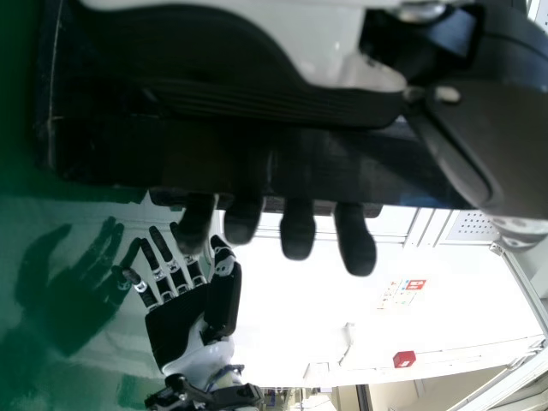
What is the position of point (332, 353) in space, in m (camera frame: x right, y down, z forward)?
(0.172, 0.521, 1.026)

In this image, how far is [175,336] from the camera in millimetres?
265

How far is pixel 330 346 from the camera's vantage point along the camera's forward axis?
1.017 m

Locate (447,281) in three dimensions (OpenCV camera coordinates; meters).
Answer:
(0.492, 0.252, 0.896)

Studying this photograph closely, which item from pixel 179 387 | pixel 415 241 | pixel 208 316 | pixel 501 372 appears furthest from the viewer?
pixel 501 372

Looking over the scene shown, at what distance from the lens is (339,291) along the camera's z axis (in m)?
0.884

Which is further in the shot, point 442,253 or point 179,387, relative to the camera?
point 442,253

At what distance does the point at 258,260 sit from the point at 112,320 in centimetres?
54.6

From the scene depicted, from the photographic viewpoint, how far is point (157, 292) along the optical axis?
0.324 meters

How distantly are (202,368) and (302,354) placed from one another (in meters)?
0.888

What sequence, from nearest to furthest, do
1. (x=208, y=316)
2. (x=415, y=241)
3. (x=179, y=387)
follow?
(x=179, y=387) → (x=208, y=316) → (x=415, y=241)

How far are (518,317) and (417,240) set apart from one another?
29.50 inches

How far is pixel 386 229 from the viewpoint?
0.762m

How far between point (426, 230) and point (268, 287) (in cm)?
42.9

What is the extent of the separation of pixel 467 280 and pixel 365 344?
1.265 ft

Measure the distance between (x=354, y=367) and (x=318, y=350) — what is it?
0.134 metres

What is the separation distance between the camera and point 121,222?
11.05 inches

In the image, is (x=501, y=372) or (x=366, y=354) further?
(x=501, y=372)

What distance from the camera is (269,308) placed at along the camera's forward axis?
908 millimetres

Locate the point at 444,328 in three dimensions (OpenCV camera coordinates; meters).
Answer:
(0.578, 0.468, 1.038)

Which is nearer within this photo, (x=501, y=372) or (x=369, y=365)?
(x=369, y=365)

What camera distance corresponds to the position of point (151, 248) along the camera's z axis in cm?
33.6

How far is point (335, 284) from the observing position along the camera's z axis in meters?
0.867
